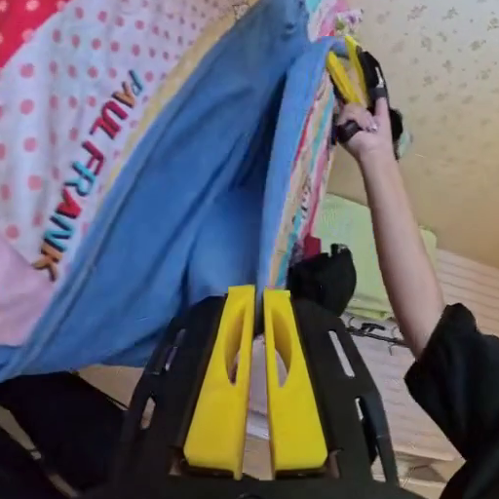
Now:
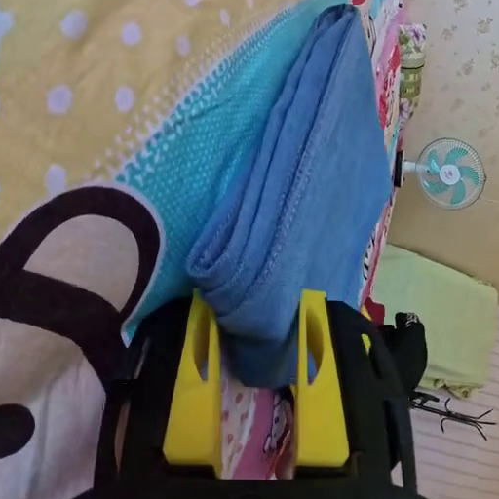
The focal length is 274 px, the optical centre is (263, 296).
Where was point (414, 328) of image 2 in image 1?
[343, 255]
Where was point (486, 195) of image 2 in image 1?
[413, 151]
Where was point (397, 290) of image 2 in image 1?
[340, 237]
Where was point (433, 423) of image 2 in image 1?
[382, 353]
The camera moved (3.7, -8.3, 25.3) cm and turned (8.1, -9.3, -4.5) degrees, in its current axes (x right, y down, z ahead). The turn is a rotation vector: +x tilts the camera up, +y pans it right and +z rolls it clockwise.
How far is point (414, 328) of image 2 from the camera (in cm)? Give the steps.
Match in image 1: (343, 255)
Lens distortion: too large to triangulate
Depth by eye ≈ 74.5 cm
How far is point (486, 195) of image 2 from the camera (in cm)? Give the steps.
Match in image 1: (413, 151)
Lens distortion: too large to triangulate
Depth by eye ≈ 126.5 cm
